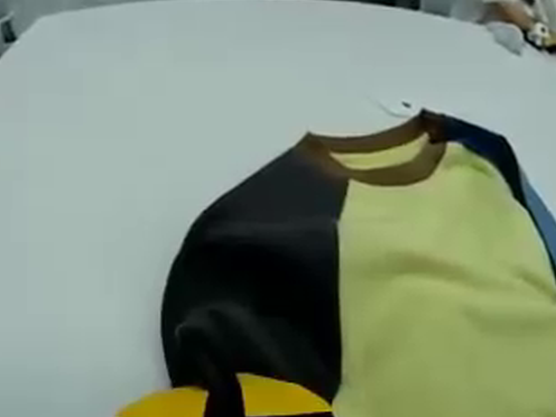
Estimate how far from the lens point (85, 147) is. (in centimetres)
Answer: around 26.6 centimetres
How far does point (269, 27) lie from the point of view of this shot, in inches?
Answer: around 22.5 inches
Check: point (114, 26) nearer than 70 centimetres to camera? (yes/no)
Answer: yes
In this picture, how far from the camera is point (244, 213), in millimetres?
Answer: around 197 millimetres
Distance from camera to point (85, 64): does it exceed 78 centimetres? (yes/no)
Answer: no
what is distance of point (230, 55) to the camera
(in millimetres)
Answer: around 444 millimetres
